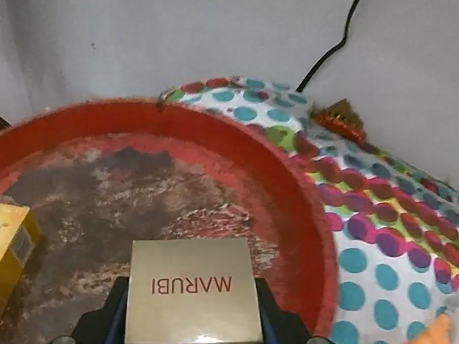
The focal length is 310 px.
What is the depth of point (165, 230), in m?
0.238
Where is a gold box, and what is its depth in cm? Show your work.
Position in the image: (193, 314)
Edge pixels: (127, 309), (258, 304)
Size in the image = √((258 - 127)² + (309 - 304)²) = 131 px
Actual size ≈ 4.3 cm
Distance = focal length × actual size / size in the image = 310 × 4.3 / 131 = 10.2 cm
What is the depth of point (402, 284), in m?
0.201
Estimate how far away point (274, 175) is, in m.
0.251
